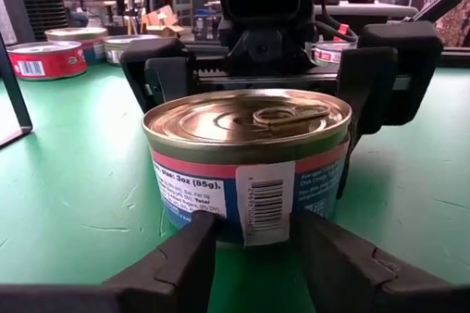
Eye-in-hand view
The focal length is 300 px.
If a spotlight sweeping sideways lit the gold lid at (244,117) first and then the red-labelled can at (45,60), which way was it moving, right or left? left
To tow the red-labelled can at (45,60) closer to the centre of the photo, which side of it should the rope be tied to, left or right? right
Scrolling through this picture from its lower end, which of the red-labelled can at (45,60) or the gold lid do you come across first? the gold lid
